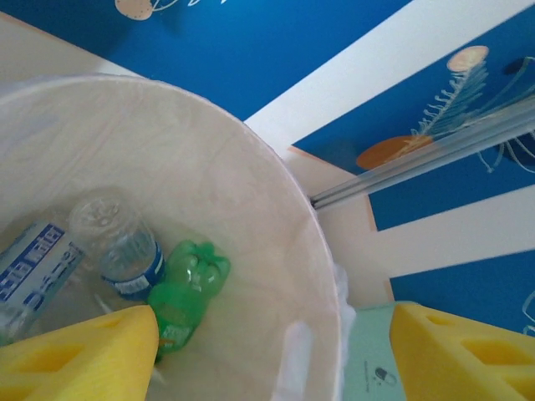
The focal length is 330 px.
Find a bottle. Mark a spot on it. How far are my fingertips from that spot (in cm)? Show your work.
Where the fingertips would meet: pixel (273, 322), depth: about 9.4 cm
Bottle: pixel (110, 230), depth: about 30.7 cm
Ahead = object depth - fingertip depth = 30.7 - 9.4 = 21.3 cm
Right of the fingertips: about -14.9 cm
Down from the fingertips: about -0.7 cm
Distance = sqrt(ahead^2 + right^2 + down^2) = sqrt(21.3^2 + (-14.9)^2 + (-0.7)^2) = 26.0 cm
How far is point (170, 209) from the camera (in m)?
0.339
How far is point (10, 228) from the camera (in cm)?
27.7
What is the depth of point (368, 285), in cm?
77.6
